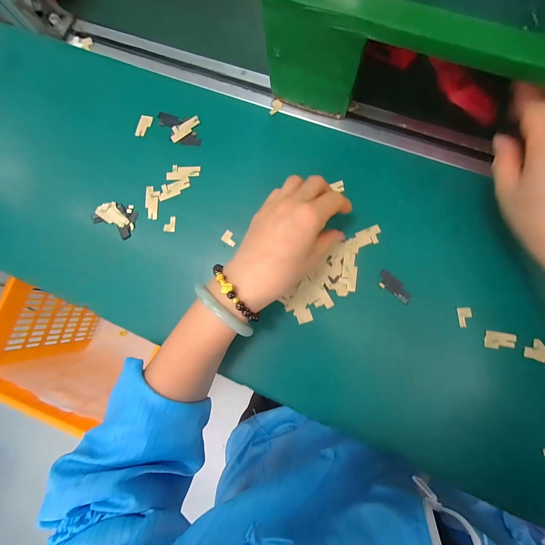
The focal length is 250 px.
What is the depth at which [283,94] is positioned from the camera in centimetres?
28.6

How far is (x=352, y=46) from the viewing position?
0.210 m

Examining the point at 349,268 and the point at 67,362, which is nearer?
the point at 349,268

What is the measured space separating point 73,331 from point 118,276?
0.487 metres

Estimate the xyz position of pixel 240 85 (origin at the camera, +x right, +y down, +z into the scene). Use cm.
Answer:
(-3.9, -22.7, 30.4)

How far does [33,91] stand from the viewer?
1.433 feet

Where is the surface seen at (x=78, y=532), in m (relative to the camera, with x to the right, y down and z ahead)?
(-0.136, 0.182, 0.176)

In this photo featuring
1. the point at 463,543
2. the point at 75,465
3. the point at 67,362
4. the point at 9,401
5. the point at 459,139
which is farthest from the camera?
the point at 67,362

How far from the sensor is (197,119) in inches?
11.98

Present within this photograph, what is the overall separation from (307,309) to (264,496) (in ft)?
0.519

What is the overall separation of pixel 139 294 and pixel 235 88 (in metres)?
0.547

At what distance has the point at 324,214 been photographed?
0.203 metres

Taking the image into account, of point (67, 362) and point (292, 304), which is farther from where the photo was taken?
point (67, 362)

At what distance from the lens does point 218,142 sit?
30.1cm

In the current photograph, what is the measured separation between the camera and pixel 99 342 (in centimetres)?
100.9

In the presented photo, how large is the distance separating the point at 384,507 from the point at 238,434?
0.738ft

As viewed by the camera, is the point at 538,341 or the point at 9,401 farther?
the point at 9,401

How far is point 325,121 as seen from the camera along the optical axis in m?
0.292

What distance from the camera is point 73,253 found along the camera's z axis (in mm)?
490

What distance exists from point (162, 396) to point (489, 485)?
0.330 metres

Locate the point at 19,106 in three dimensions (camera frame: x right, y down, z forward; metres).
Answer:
(-0.464, -0.304, 0.460)

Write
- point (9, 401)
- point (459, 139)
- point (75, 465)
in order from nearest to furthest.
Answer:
point (75, 465), point (459, 139), point (9, 401)

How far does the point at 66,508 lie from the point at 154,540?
6.9 centimetres
